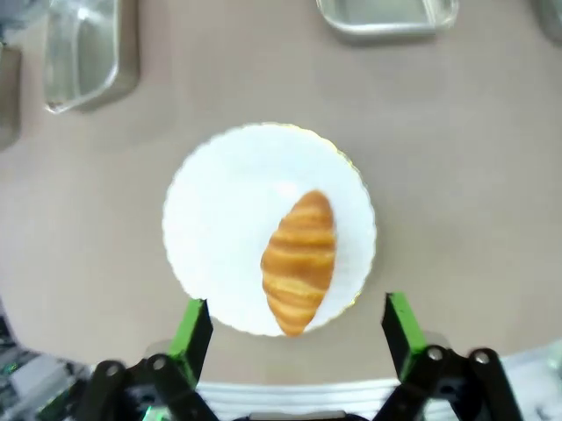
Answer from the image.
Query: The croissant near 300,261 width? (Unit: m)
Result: 0.065 metres.
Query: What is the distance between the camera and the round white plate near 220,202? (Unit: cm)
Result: 31.7 centimetres.
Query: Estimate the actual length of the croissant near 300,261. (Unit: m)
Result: 0.120 metres.
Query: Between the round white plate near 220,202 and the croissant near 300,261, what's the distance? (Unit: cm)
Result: 10.4 centimetres.
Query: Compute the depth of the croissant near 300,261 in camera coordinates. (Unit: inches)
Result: 10.8 inches.
